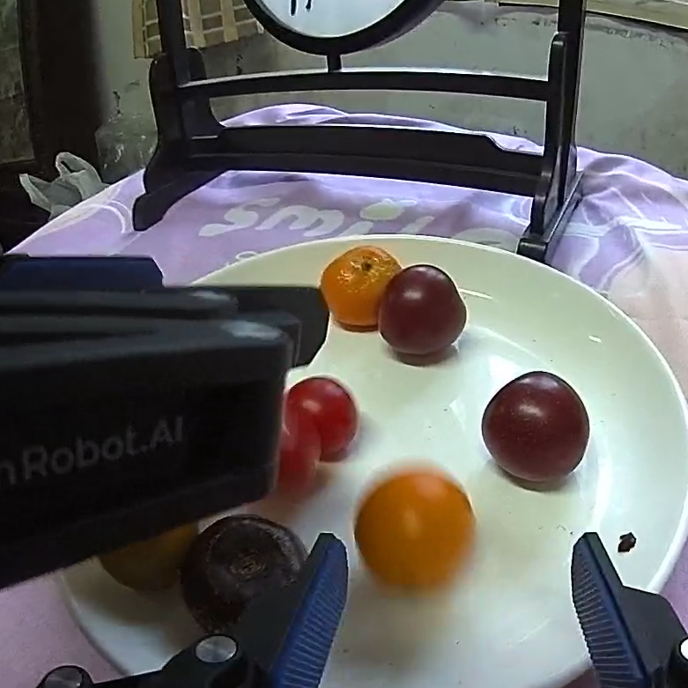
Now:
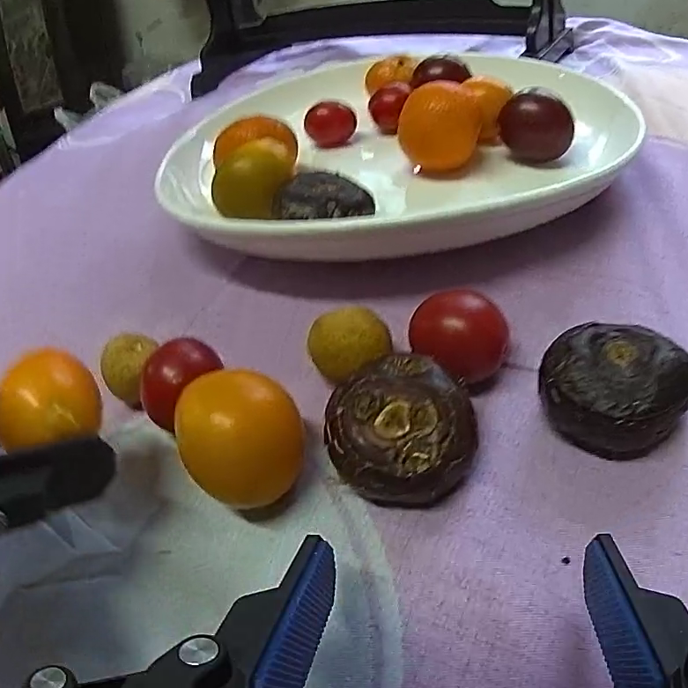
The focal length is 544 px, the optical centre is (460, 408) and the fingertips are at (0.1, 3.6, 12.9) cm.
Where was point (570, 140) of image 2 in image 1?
[582, 452]
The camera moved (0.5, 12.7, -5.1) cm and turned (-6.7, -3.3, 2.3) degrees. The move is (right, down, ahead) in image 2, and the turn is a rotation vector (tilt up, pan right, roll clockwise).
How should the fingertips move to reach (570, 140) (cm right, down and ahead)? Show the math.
In image 1: (582, 452)
Lens distortion: too large to triangulate
Depth by eye ≈ 24.1 cm
Right of the camera ≈ 5.4 cm
Down from the camera ≈ -13.2 cm
From the fingertips = (right, down, depth) − fingertips = (5.4, -13.2, 24.1) − (0.1, 3.6, 12.9) = (5.3, -16.8, 11.2) cm
Between the fingers? no
